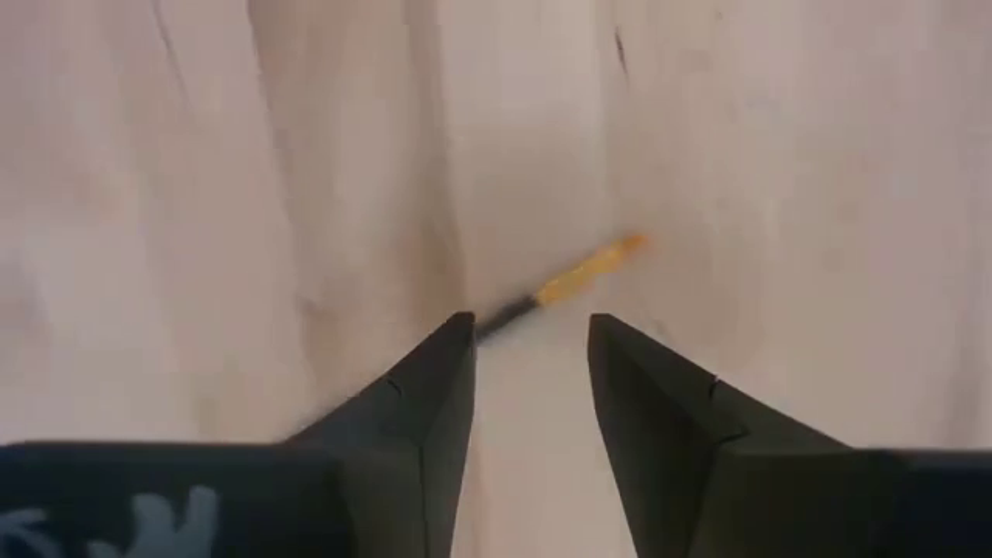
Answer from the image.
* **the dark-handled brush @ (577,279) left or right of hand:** Right.
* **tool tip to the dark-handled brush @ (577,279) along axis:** 3.5 cm.
